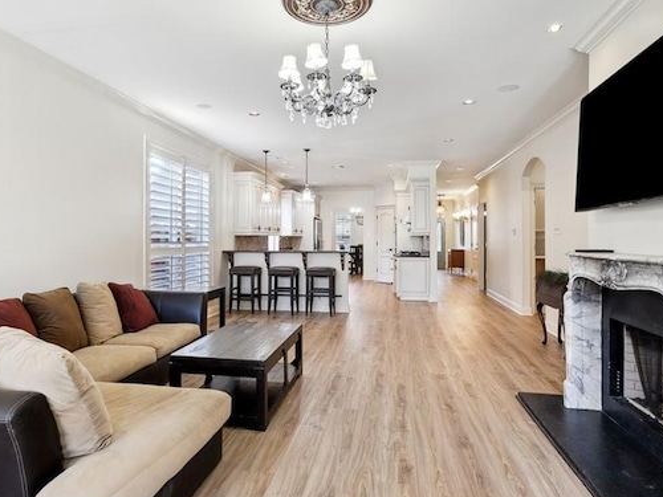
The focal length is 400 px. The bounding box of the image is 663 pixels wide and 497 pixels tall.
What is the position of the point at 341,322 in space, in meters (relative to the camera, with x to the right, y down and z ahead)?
(0.14, 1.10, 6.04)

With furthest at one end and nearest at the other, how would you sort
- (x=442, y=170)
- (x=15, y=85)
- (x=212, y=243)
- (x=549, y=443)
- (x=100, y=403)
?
(x=442, y=170) > (x=212, y=243) > (x=15, y=85) > (x=549, y=443) > (x=100, y=403)

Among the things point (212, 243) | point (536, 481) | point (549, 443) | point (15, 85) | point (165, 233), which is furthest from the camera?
point (212, 243)

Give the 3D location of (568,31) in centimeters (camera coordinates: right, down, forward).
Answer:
(171, -157, 292)

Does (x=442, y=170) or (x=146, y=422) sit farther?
(x=442, y=170)

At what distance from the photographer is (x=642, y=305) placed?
234 centimetres

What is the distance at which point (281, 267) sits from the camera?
22.4 ft

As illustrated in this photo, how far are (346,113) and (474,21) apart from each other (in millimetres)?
1090

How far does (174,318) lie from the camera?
390 cm

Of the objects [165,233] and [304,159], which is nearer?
[165,233]

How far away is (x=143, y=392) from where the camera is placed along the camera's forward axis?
2.14 metres

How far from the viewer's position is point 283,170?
877 centimetres

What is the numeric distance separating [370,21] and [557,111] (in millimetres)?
3109

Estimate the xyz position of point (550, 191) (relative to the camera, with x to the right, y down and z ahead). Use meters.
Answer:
(2.84, -0.75, 5.29)

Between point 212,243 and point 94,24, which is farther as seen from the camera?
point 212,243

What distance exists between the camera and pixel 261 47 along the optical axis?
309 centimetres

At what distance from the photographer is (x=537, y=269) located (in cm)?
680

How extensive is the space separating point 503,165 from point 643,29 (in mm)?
5260

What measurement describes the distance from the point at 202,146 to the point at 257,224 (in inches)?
76.8

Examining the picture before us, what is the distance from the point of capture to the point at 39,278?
127 inches

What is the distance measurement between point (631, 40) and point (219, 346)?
3.46 metres

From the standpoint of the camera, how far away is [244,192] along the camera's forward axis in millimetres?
7227

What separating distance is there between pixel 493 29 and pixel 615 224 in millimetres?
1611
